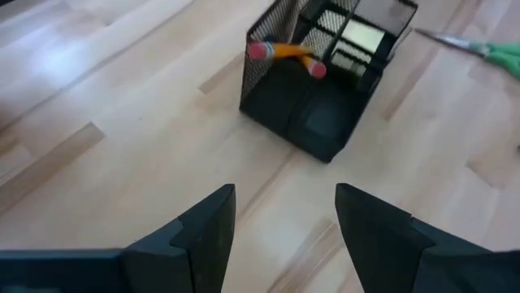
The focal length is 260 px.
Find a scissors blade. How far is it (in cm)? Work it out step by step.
Position in the image: (463, 44)
Opposite edges: (418, 28), (485, 52)
Apparent size = sqrt((485 - 418)**2 + (52 - 28)**2) = 71 px
Actual size ~ 9.2 cm
Distance from the camera = focal length * actual size / apparent size = 260 * 9.2 / 71 = 33.7 cm
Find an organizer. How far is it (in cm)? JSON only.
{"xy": [309, 109], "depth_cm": 27.5}
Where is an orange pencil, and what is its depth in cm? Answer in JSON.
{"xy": [264, 50], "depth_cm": 21.7}
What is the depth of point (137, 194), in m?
0.227
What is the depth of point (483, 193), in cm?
26.3
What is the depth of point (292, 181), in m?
0.246
